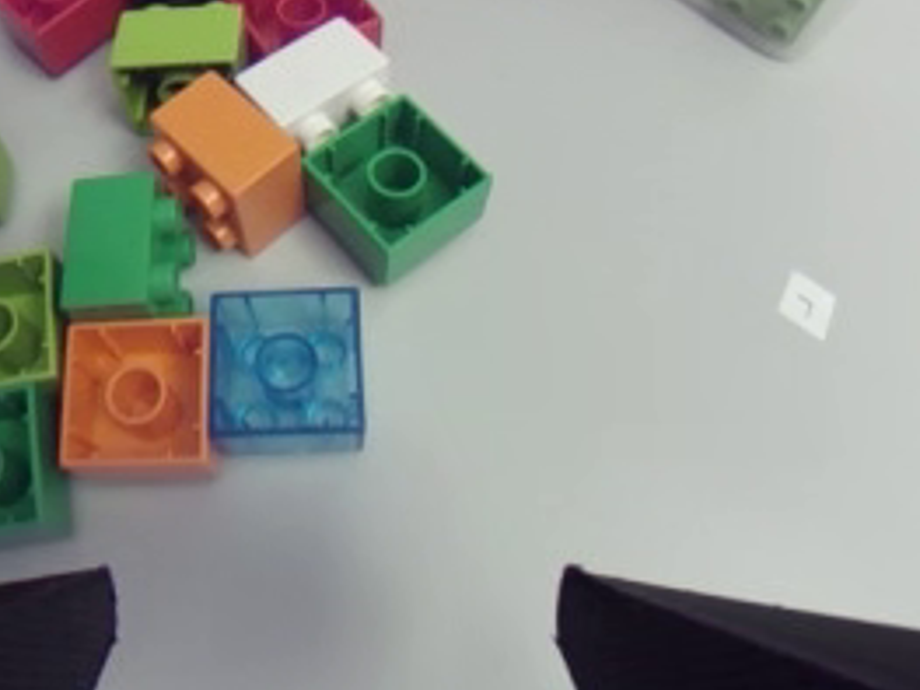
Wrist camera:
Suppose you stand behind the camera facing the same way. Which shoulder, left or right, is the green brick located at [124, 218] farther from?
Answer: right
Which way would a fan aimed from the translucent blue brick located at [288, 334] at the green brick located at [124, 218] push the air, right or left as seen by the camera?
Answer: left
